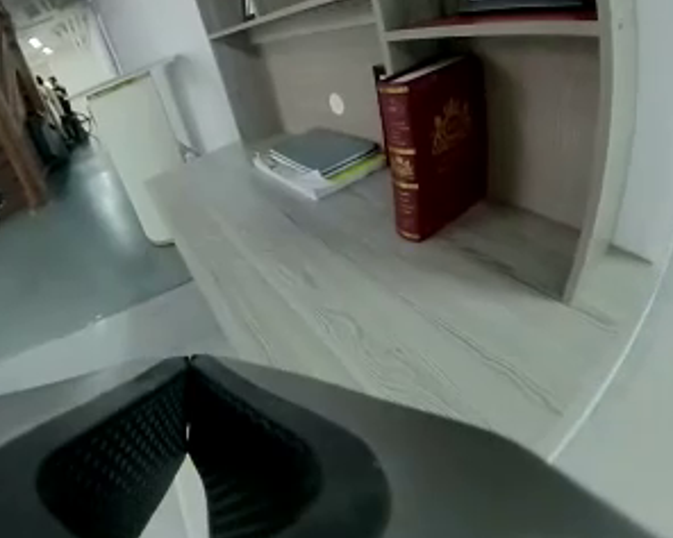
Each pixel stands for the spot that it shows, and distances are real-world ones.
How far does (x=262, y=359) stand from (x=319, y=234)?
9.67 inches

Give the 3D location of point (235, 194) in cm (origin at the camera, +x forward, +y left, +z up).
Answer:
(73.7, 22.1, 16.7)

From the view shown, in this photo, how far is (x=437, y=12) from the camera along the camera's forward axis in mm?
427

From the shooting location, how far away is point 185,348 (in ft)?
3.318

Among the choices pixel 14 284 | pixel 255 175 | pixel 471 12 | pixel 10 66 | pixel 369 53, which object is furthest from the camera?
pixel 10 66

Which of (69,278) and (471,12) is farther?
(69,278)

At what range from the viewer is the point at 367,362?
1.265 ft

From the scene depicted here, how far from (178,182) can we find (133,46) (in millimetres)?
2240

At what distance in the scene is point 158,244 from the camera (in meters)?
1.398

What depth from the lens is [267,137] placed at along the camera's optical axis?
100.4cm

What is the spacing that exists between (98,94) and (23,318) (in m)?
1.063

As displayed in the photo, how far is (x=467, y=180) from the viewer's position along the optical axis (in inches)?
21.02

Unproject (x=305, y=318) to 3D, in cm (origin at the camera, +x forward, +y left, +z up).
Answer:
(44.1, 3.7, -6.3)

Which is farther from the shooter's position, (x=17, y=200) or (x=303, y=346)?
(x=17, y=200)

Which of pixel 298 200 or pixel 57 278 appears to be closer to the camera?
pixel 298 200

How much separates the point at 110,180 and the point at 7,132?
0.930 meters

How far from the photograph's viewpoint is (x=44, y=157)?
8.667ft

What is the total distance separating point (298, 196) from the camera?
68.8 cm

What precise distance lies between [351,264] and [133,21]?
8.105 ft

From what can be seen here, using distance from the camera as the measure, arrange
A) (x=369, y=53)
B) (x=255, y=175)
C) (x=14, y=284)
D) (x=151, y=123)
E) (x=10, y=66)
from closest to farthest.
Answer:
(x=369, y=53) → (x=255, y=175) → (x=151, y=123) → (x=14, y=284) → (x=10, y=66)

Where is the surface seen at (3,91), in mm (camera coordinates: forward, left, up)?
(1603, 2570, 1379)

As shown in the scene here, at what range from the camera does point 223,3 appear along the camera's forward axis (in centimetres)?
73.1

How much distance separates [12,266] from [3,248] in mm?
434
